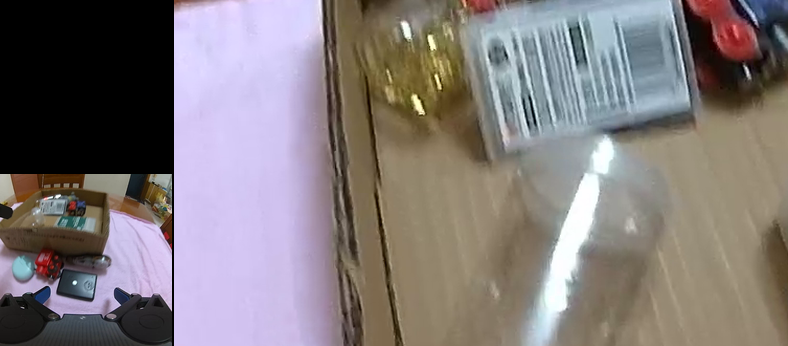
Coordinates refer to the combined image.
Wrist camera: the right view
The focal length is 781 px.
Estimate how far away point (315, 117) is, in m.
0.330
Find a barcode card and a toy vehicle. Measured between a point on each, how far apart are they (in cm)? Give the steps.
Barcode card: pixel (581, 70), depth: about 29.3 cm
Toy vehicle: pixel (743, 28), depth: about 30.7 cm
Offset across the image: about 6.9 cm
Depth offset = 30.7 - 29.3 = 1.4 cm
Total distance = sqrt(offset across the image^2 + depth offset^2) = sqrt(6.9^2 + 1.4^2) = 7.0 cm
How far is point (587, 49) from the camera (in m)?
0.293
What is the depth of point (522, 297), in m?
0.221
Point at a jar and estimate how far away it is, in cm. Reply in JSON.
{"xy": [445, 28], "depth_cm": 29.2}
